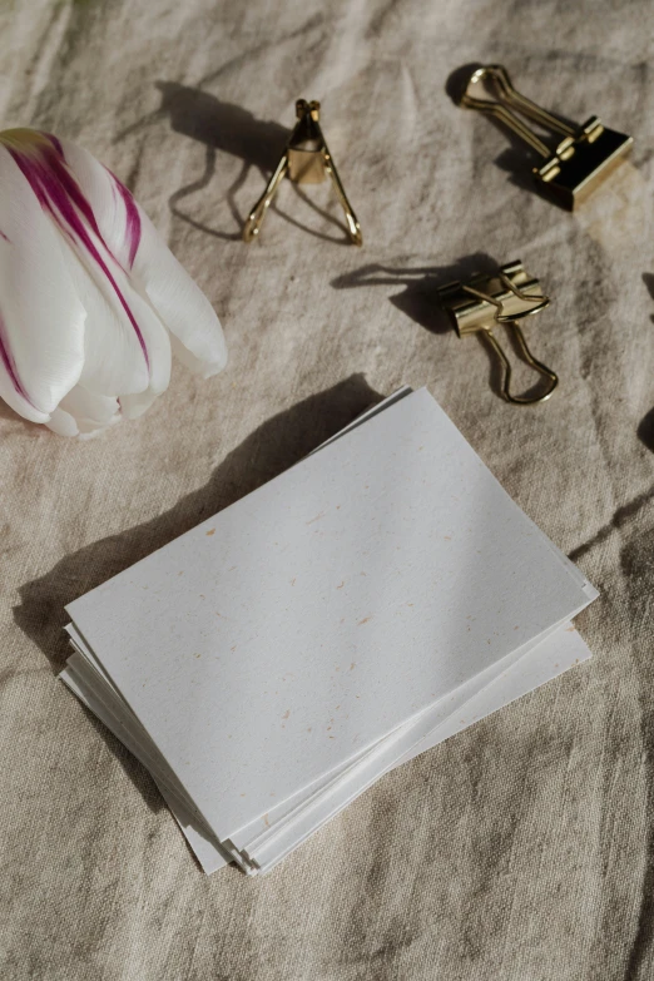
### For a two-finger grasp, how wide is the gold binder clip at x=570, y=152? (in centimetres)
1.7 cm

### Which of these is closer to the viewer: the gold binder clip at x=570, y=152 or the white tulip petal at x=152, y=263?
the white tulip petal

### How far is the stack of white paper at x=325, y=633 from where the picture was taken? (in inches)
9.5 in

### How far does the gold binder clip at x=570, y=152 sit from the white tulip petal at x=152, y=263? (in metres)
0.099 m

